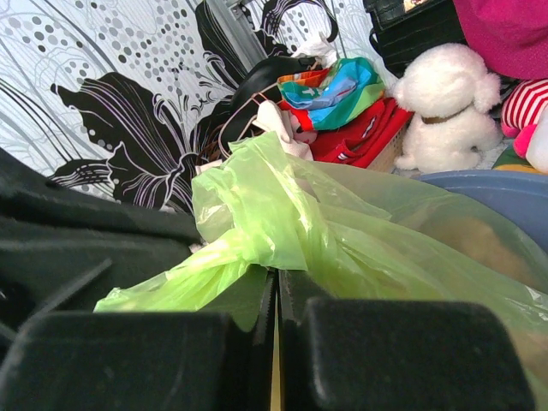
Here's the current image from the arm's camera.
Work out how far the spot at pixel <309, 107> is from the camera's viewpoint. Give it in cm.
61.2 centimeters

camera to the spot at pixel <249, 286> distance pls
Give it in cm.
9.5 centimeters

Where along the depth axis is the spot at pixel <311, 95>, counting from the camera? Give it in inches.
26.6 inches

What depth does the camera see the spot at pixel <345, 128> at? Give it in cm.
63.1 centimeters

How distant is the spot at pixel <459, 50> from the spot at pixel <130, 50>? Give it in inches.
22.6 inches

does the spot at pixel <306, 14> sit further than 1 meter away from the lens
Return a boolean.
False

